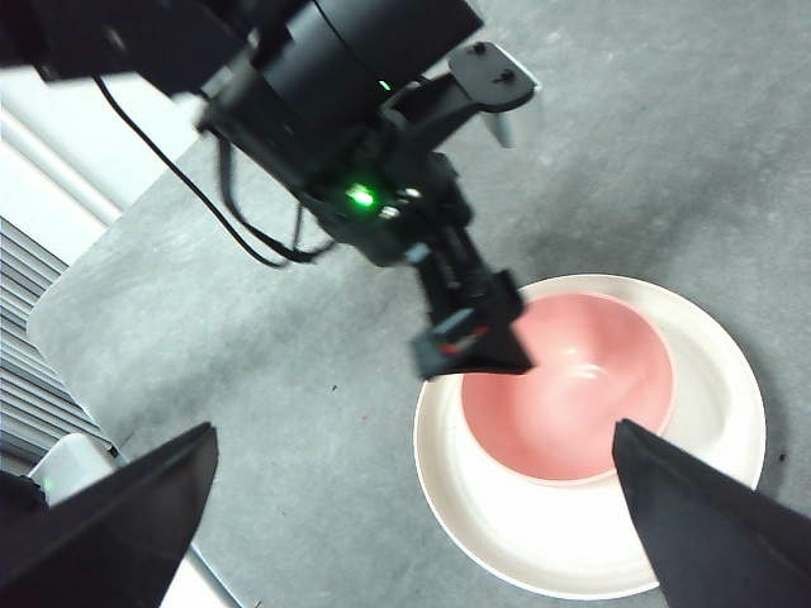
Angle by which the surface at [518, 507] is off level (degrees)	8 deg
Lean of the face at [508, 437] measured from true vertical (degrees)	28 deg
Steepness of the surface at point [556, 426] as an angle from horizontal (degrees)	8 deg
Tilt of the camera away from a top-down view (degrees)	43 deg
